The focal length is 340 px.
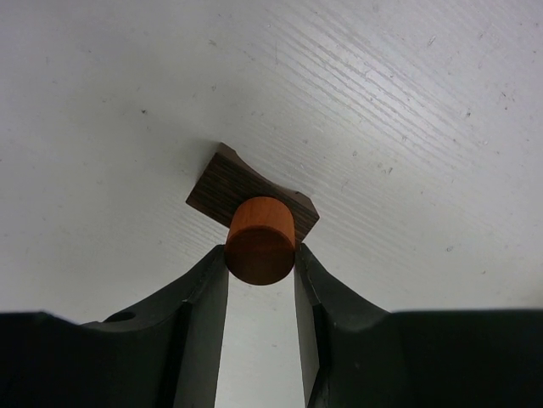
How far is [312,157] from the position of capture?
0.601 feet

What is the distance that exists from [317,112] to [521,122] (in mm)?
115

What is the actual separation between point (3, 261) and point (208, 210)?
0.133m

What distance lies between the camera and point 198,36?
15.9 cm

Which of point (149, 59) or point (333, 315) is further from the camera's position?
point (149, 59)

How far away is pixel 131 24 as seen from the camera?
0.155 meters

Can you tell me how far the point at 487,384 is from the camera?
0.096 ft

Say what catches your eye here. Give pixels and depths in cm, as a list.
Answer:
- dark brown block (222,183): 15.5 cm
- reddish-brown wooden cylinder (261,237): 13.3 cm

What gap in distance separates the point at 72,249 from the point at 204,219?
0.258 feet

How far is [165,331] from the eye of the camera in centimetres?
6.4

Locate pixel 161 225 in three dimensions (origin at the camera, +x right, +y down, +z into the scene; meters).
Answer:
(-0.064, 0.011, 0.191)

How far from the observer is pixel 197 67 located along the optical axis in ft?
0.536

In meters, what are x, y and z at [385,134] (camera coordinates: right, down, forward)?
(0.061, -0.039, 0.182)

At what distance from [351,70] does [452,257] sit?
133 millimetres

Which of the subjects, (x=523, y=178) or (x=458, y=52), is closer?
(x=458, y=52)

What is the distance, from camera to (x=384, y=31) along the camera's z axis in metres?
0.163

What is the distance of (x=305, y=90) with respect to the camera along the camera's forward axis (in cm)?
17.1

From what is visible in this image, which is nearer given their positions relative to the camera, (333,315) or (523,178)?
(333,315)
